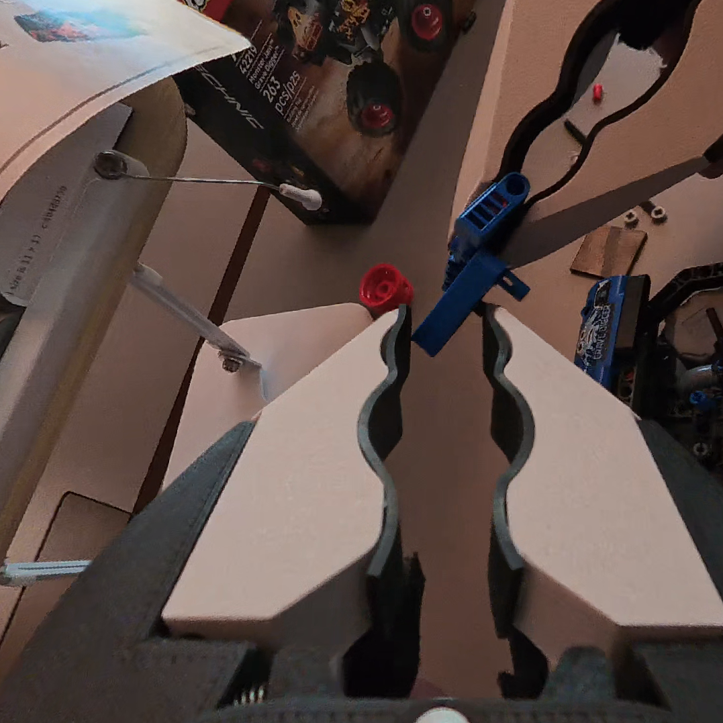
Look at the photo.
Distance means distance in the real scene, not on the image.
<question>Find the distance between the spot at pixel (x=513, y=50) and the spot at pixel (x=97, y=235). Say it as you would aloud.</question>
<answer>eighteen centimetres</answer>
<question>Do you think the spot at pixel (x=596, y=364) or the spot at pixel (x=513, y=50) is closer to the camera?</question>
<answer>the spot at pixel (x=513, y=50)</answer>
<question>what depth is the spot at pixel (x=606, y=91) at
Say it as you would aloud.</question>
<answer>thirty-three centimetres</answer>
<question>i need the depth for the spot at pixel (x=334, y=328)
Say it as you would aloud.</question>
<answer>thirty-eight centimetres</answer>
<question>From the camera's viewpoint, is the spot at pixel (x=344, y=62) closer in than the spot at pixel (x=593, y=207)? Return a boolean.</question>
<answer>false</answer>
